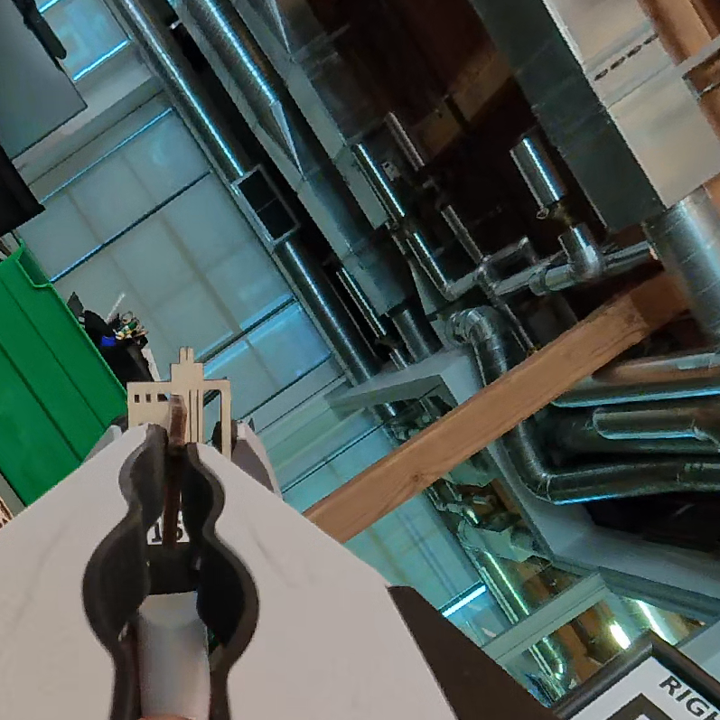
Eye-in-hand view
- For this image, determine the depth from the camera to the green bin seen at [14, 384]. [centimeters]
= 45.1
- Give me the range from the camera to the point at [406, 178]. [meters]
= 5.071
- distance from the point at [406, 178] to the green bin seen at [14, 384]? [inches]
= 187.3
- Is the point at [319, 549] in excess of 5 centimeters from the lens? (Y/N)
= Y
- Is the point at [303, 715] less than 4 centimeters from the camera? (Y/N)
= N
